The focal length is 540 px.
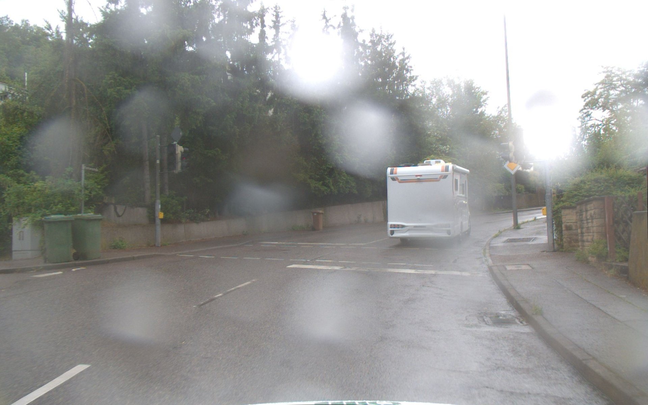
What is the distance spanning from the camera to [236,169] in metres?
21.5

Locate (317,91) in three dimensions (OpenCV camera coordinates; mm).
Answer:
(-679, -5755, 30599)

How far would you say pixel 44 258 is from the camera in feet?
47.5

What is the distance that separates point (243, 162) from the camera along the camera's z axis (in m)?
22.5

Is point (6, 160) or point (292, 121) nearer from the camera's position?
point (6, 160)

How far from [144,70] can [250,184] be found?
744 centimetres

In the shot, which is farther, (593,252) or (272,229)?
(272,229)

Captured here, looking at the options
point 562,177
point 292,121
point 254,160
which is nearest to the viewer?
point 562,177

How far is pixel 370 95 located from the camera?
3727 cm

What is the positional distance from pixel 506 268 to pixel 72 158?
12.8 metres

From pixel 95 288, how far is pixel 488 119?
4912 centimetres

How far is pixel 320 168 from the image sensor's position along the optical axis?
94.4 ft

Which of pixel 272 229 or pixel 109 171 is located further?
pixel 272 229

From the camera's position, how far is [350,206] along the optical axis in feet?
110

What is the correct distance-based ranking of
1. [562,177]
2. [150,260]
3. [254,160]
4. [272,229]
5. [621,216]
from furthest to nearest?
[272,229]
[254,160]
[562,177]
[150,260]
[621,216]

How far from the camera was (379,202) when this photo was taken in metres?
36.8

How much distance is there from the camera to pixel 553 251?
14.4m

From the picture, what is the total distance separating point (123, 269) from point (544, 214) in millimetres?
10666

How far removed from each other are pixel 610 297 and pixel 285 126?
22.5 metres

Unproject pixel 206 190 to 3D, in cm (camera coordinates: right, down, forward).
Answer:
(-487, -34, 2160)

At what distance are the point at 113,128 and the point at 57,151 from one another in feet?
8.35

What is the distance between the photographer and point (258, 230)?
973 inches

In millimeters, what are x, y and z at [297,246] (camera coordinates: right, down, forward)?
(-1116, 1560, 18878)
